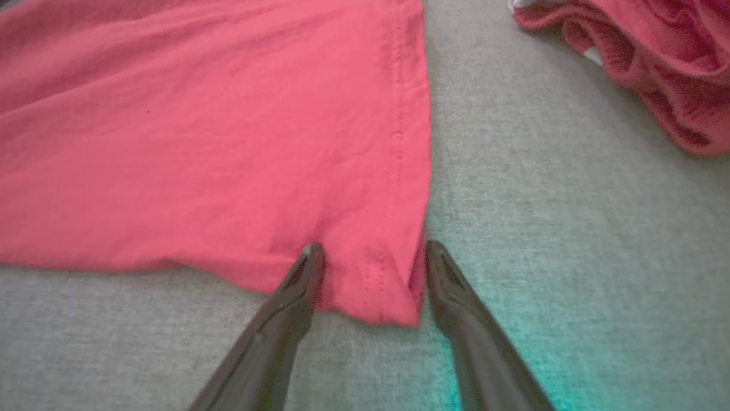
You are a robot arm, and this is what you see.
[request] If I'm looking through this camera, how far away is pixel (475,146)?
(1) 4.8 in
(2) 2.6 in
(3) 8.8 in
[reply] (1)
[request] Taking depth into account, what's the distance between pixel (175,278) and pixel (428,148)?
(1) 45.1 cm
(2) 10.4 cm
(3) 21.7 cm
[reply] (2)
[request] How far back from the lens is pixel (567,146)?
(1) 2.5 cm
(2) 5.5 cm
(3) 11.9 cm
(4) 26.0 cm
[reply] (3)
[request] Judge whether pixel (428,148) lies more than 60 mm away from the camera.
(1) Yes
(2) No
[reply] (1)
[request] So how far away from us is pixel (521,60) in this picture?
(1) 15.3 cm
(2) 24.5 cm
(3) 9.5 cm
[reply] (1)
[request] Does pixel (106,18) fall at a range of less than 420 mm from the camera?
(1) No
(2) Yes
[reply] (2)
